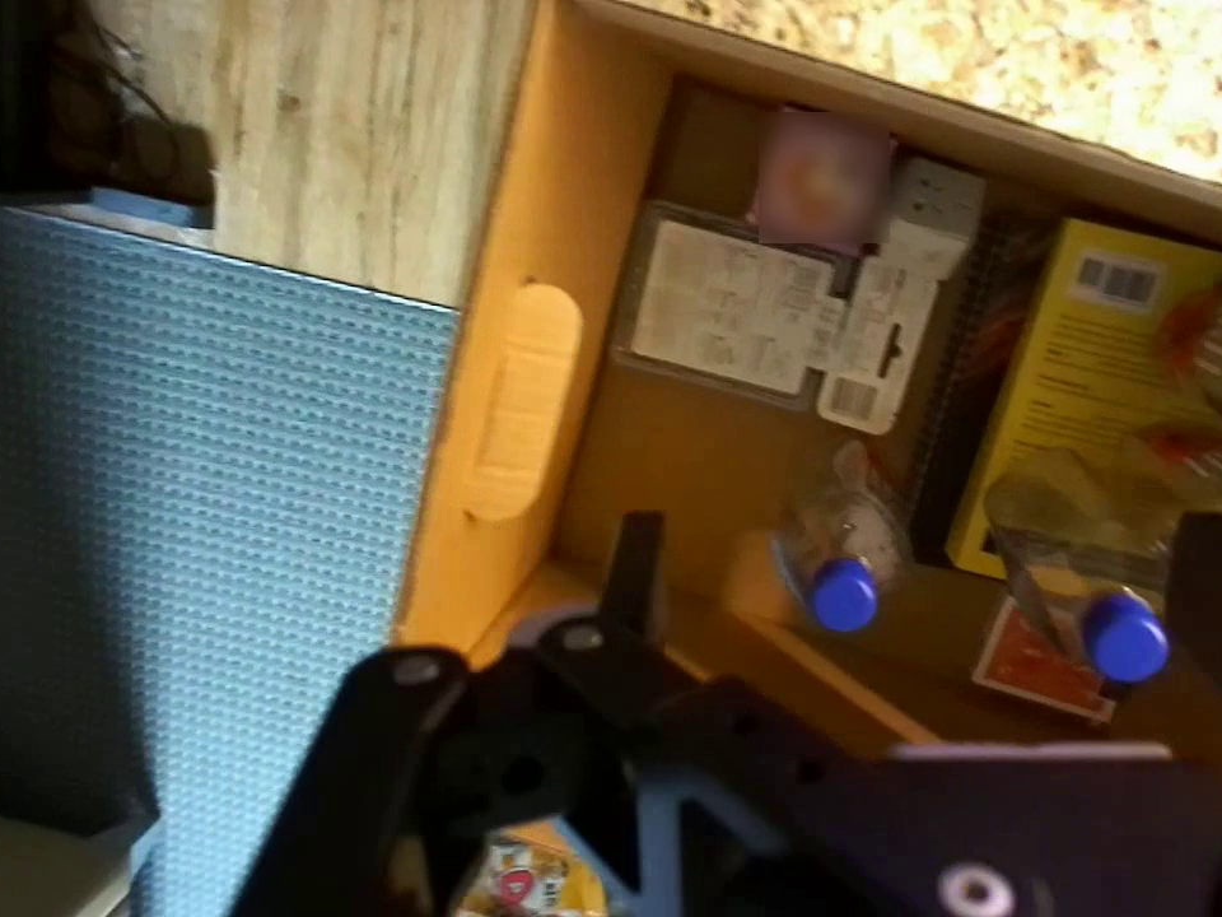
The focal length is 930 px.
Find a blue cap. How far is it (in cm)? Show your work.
Position in the image: (1120, 628)
Edges: (1109, 593), (1138, 681)
Apparent size = √((1138 − 1109)² + (681 − 593)²) = 93 px
True size ≈ 3.5 cm
Depth = focal length × true size ÷ apparent size = 930 × 3.5 ÷ 93 = 35.0 cm
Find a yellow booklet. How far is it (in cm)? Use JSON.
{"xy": [1092, 390], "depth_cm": 52.2}
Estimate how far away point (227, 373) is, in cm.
150.8
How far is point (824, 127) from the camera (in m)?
0.475
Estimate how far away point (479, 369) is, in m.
0.337
